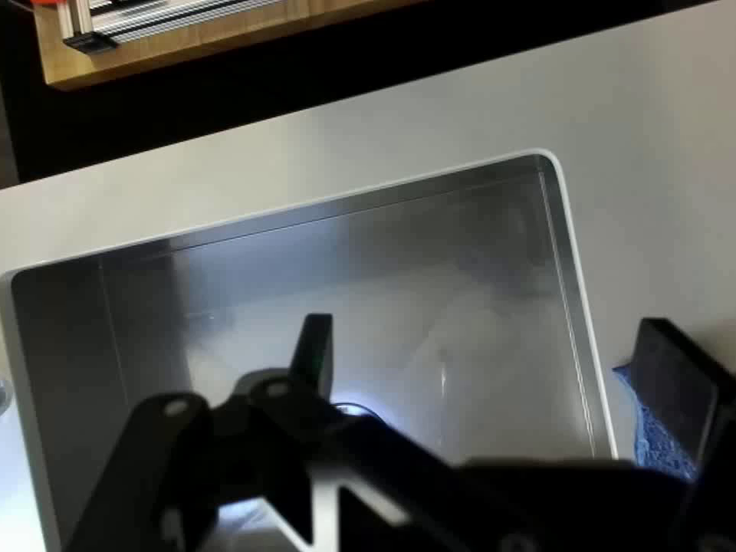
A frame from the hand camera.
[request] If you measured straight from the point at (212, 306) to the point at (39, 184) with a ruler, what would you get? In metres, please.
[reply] Approx. 0.214 metres.
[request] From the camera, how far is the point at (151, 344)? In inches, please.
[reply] Approx. 26.3 inches.
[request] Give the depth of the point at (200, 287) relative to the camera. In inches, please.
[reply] Approx. 25.4 inches.
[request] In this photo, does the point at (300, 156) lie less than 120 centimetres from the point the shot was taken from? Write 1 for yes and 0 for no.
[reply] 1
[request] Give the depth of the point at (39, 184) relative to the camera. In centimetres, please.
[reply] Approx. 58.2 centimetres.
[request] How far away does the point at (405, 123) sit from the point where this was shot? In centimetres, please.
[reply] Approx. 51.6 centimetres.
